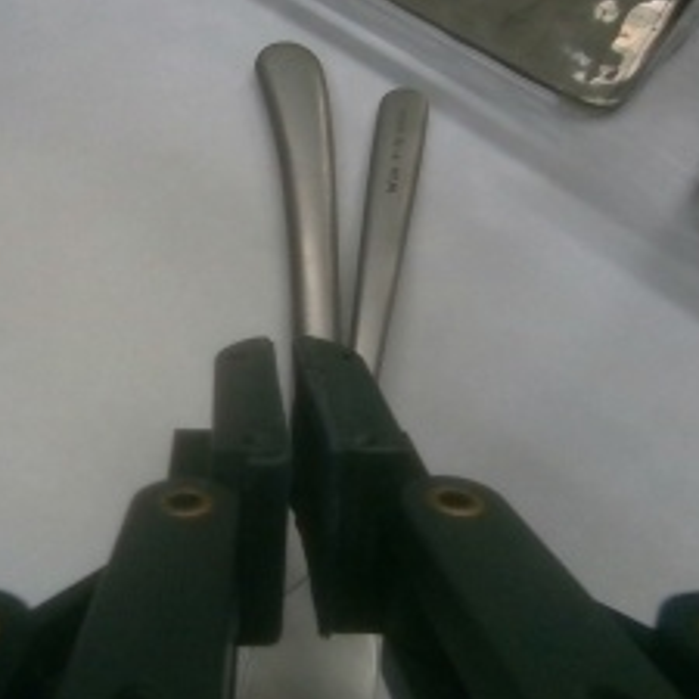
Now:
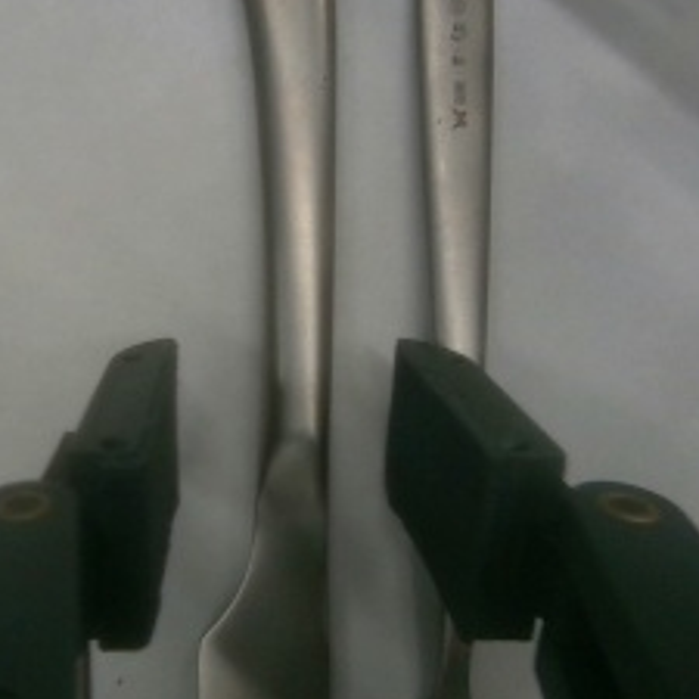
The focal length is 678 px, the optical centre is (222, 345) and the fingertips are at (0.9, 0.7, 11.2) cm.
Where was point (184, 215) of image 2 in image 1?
[226, 256]
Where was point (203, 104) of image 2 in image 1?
[242, 189]
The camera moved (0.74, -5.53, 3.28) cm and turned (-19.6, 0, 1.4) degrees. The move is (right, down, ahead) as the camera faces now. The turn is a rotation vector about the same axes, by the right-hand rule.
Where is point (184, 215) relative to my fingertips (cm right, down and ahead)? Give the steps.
In image 1: (226, 256)
Lens distortion: small
Without the rotation = (226, 256) rotated by (19.6, 0, -1.4) degrees = (221, -2)
Parallax in y = -2 − 215 = -217 px
Pixels from centre = -2 − 345 = -347 px
Depth = (focal length × move down − pixels from centre × move ahead) / parallax = (678 × (-5.53) − (-347) × 3.28) / (-217) = (-3749.34 − (-1138.16)) / (-217) = -2611.18 / (-217) = 12.0 cm
Right of the camera = (x − centre x) × depth / focal length = (184 − 222) × 12.0 / 678 = -0.7 cm
Down from the camera = (y − centre y) × depth / focal length = (215 − 345) × 12.0 / 678 = -2.3 cm
Offset = (right, down, depth) − fingertips = (-0.7, -2.3, 12.0) − (0.9, 0.7, 11.2) = (-1.6, -3.0, 0.8) cm
If I closed now, would that point be between the fingertips? no
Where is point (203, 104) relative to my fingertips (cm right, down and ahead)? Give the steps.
In image 1: (242, 189)
Lens distortion: small
Without the rotation = (242, 189) rotated by (19.6, 0, -1.4) degrees = (238, -88)
Parallax in y = -88 − 104 = -192 px
Pixels from centre = -88 − 345 = -433 px
Depth = (focal length × move down − pixels from centre × move ahead) / parallax = (678 × (-5.53) − (-433) × 3.28) / (-192) = (-3749.34 − (-1420.24)) / (-192) = -2329.1 / (-192) = 12.1 cm
Right of the camera = (x − centre x) × depth / focal length = (203 − 222) × 12.1 / 678 = -0.3 cm
Down from the camera = (y − centre y) × depth / focal length = (104 − 345) × 12.1 / 678 = -4.3 cm
Offset = (right, down, depth) − fingertips = (-0.3, -4.3, 12.1) − (0.9, 0.7, 11.2) = (-1.2, -5.0, 0.9) cm
If I closed now, would that point be between the fingertips? no
